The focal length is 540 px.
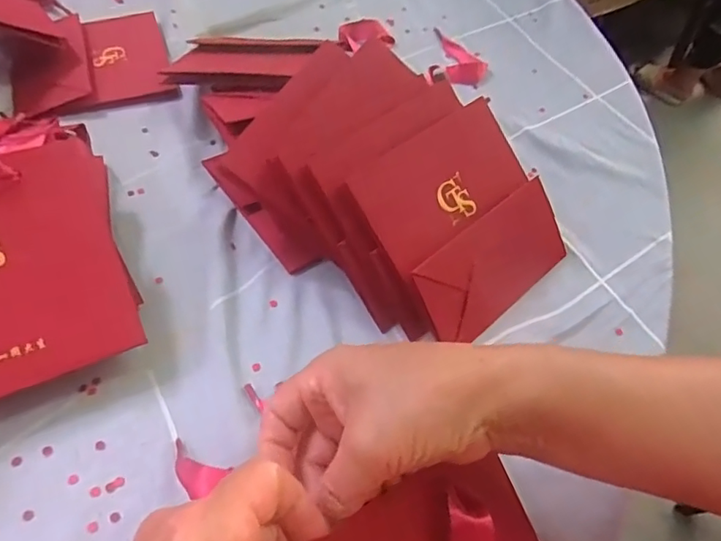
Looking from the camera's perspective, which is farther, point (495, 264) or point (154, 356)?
point (495, 264)

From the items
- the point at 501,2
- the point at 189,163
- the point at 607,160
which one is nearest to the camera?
the point at 189,163

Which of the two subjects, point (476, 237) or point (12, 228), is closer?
point (12, 228)

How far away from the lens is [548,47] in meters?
0.63

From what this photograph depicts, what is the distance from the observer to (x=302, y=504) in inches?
8.77

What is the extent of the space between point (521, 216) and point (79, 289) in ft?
0.99

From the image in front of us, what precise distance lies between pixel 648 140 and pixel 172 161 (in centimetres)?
45.1

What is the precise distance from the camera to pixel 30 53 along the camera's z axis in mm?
515

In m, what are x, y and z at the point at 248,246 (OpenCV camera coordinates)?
(-0.084, -0.018, 0.407)

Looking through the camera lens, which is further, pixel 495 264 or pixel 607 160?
pixel 607 160

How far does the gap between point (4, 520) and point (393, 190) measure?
0.943ft

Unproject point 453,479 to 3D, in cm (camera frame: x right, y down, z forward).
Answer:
(4.5, 10.2, 26.4)

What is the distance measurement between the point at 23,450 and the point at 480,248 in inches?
12.07

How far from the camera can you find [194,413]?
0.33 meters

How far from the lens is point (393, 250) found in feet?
1.14

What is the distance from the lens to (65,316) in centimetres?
31.6

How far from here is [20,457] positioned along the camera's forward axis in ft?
1.00

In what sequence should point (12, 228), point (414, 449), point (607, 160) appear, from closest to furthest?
point (414, 449) < point (12, 228) < point (607, 160)

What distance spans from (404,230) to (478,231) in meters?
0.06

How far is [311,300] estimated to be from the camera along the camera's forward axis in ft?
1.25

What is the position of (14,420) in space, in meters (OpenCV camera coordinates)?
(-0.204, 0.088, 0.318)

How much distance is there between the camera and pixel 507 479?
28.5 centimetres

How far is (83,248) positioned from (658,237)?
431 mm
